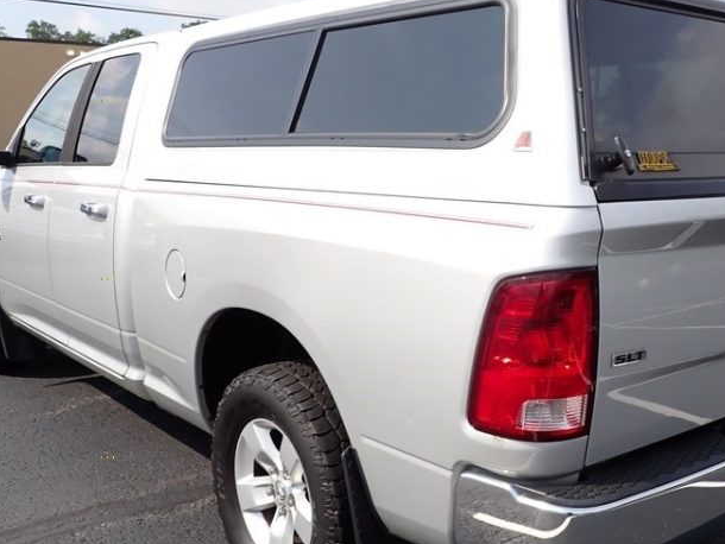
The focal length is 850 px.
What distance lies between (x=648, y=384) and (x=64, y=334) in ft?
11.0

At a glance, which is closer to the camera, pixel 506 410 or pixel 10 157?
pixel 506 410

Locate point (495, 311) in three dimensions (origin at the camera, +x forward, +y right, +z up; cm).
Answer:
(206, 33, -10)

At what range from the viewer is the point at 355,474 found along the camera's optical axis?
2.56 metres

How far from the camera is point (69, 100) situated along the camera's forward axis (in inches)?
186

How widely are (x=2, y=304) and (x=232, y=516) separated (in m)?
2.97

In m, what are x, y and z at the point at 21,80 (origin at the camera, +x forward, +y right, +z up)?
(44.92, -17.14, 9.70)

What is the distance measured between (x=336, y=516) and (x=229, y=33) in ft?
6.69

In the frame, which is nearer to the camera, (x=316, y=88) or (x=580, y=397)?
(x=580, y=397)

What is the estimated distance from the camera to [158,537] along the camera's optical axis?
3.55 metres

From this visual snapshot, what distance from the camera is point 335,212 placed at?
2.62 meters

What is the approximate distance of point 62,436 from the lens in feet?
15.5

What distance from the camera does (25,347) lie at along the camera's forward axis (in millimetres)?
5719

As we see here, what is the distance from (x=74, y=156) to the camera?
4.42 m

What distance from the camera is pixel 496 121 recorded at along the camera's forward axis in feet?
7.54

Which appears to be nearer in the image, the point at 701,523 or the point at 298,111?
the point at 701,523

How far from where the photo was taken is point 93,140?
4.29 metres

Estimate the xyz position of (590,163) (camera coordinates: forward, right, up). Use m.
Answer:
(2.14, 0.58, 0.28)

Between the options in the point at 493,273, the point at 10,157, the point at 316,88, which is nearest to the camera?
the point at 493,273

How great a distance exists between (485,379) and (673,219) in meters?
0.66

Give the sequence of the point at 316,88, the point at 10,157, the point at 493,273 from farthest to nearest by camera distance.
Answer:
the point at 10,157, the point at 316,88, the point at 493,273

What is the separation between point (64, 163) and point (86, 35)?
275ft

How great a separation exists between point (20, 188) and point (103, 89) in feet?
2.99
